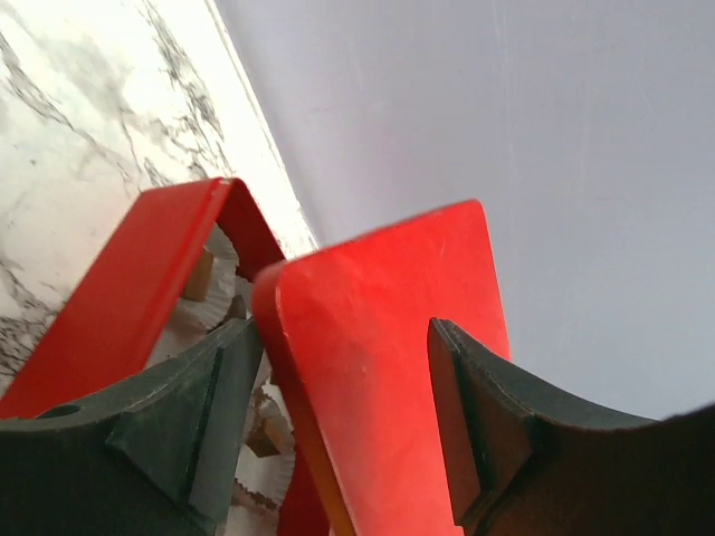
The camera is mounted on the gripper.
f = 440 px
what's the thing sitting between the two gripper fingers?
It's a flat red lid or panel that looks like part of a red box.
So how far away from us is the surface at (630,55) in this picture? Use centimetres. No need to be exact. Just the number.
35
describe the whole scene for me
The view looks down past two black gripper fingers at a red box with its lid raised, showing small brown pieces in pale wrappers inside. The box rests on a white surface with grey marble veining. A plain light grey area fills the upper right.
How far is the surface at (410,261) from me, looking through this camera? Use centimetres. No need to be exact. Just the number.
20
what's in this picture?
A black two-fingered gripper is at a red lid on an open red box with small brown pieces inside, on a marble-patterned surface.
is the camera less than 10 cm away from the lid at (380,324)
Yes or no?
no
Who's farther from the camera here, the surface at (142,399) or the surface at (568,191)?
surface at (568,191)
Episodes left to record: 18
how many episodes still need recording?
There are 18 episodes left to record.
